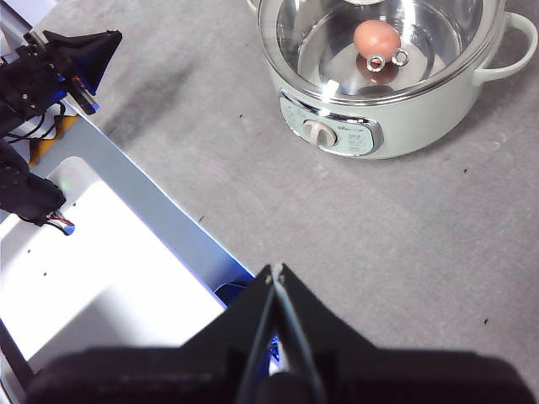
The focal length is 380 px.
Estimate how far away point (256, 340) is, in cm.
8.5
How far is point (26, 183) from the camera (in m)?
0.495
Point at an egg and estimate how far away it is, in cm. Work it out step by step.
Position in the image: (376, 37)
Endpoints: (354, 36), (400, 43)
Size in the image = sqrt((400 - 354)**2 + (43 - 36)**2) = 47 px
Physical size ~ 5.2 cm
Depth = focal length * physical size / size in the image = 380 * 5.2 / 47 = 42.0 cm
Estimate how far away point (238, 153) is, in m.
0.524
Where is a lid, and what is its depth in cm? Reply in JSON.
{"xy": [307, 34], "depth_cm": 48.7}
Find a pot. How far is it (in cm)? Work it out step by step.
Position in the image: (352, 111)
Endpoints: (273, 79), (498, 79)
Size in the image = 498 - 273 = 225 px
Physical size ~ 21.5 cm
Depth = focal length * physical size / size in the image = 380 * 21.5 / 225 = 36.3 cm
